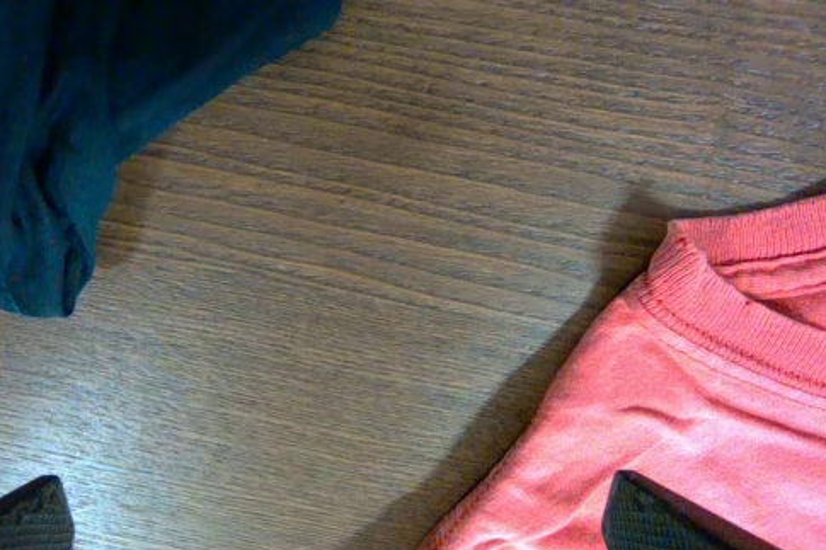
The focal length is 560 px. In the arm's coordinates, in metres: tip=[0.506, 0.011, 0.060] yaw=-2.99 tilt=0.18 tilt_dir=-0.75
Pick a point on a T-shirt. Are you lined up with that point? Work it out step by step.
T-shirt: pixel (717, 394)
Spot straight below the gripper: (366, 353)
Gap right in the picture ~ 0.096 m
Gap up in the picture ~ -0.006 m
Picture right, in the arm's axes = (cos(yaw), sin(yaw)) = (cos(-2.99), sin(-2.99)) = (-0.989, -0.151)
Picture up, in the arm's axes = (-sin(yaw), cos(yaw)) = (0.151, -0.989)
Move = gap right * picture right + gap up * picture up = 0.096 * (-0.989, -0.151) + (-0.006) * (0.151, -0.989) = (-0.096, -0.009) m
Goal = tip + move = (0.506, 0.011) + (-0.096, -0.009) = (0.410, 0.002) m
Length of the move = sqrt((-0.096)**2 + (-0.009)**2) = 0.096 m
Lined up (within 0.02 m)? 0.096 >= 0.02, so no
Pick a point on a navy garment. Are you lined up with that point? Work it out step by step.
Navy garment: pixel (89, 70)
Spot straight below the gripper: (366, 353)
Gap right in the picture ~ -0.060 m
Gap up in the picture ~ 0.073 m
Picture right, in the arm's axes = (cos(yaw), sin(yaw)) = (cos(-2.99), sin(-2.99)) = (-0.989, -0.151)
Picture up, in the arm's axes = (-sin(yaw), cos(yaw)) = (0.151, -0.989)
Move = gap right * picture right + gap up * picture up = -0.060 * (-0.989, -0.151) + 0.073 * (0.151, -0.989) = (0.070, -0.063) m
Goal = tip + move = (0.506, 0.011) + (0.070, -0.063) = (0.576, -0.052) m
Length of the move = sqrt(0.070**2 + (-0.063)**2) = 0.094 m
Lined up (within 0.02 m)? 0.094 >= 0.02, so no
